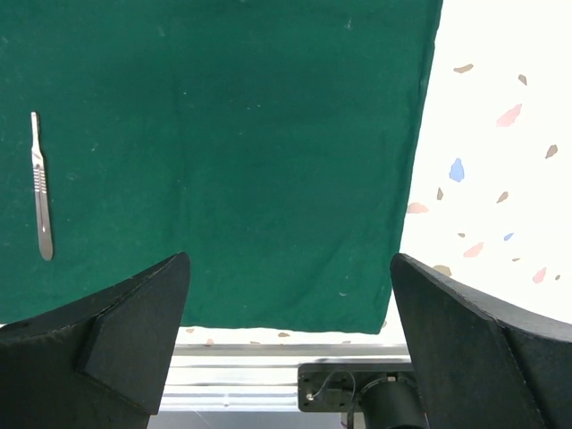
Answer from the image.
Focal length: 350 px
[request] Estimate how far from the lens pixel 277,172 is. (in m) No need to be exact. Answer in JSON.
[reply] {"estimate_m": 0.28}
[request] Estimate how far from the lens pixel 440,147 is. (in m) No need to be exact. Answer in JSON.
[reply] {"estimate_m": 0.28}
[request] Estimate how far from the lens pixel 500,170 is. (in m) No need to be exact. Answer in JSON.
[reply] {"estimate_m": 0.29}
[request] Estimate how far from the lens pixel 359,72 is. (in m) No need to be exact. Answer in JSON.
[reply] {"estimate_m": 0.25}
[request] Estimate how far from the lens pixel 224,380 is. (in m) No need to be exact. Answer in JSON.
[reply] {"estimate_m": 0.40}
[request] Estimate how far from the lens pixel 270,256 is. (in m) No need to be exact. Answer in JSON.
[reply] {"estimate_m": 0.32}
